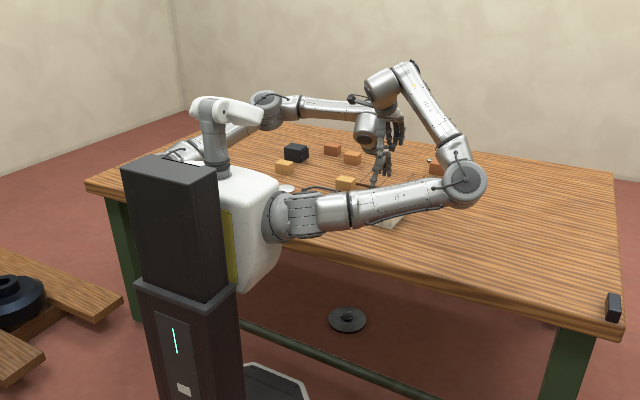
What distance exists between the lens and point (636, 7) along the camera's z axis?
3406mm

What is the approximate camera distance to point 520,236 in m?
1.568

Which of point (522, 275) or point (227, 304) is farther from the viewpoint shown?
point (522, 275)

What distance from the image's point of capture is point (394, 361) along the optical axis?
84.26 inches

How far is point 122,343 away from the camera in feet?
7.396

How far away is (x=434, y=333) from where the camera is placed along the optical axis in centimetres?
230.0

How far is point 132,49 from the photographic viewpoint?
4.984 m

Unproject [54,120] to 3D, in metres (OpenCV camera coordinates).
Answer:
(-2.458, -0.736, 4.373)

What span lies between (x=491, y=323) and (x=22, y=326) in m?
2.262

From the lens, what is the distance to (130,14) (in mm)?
4875

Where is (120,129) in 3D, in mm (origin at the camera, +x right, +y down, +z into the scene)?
(-2135, -754, 5054)

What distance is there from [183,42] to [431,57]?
2.895m

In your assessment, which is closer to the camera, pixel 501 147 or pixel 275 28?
pixel 501 147

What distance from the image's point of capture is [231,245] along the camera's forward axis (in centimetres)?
114.6

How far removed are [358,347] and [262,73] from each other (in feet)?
11.945

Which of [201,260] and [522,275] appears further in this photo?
[522,275]

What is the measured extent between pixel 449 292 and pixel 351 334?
1.023m

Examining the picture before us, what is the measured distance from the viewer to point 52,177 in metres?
4.024

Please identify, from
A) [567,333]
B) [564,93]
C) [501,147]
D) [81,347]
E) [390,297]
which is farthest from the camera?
[501,147]

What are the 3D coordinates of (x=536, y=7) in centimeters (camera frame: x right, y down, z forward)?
(169.2, -150.4, 369.2)

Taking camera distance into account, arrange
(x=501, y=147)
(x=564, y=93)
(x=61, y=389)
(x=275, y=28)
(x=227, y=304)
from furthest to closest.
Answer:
1. (x=275, y=28)
2. (x=501, y=147)
3. (x=564, y=93)
4. (x=61, y=389)
5. (x=227, y=304)

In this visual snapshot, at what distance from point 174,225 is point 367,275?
1838 mm

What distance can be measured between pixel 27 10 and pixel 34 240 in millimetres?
2127
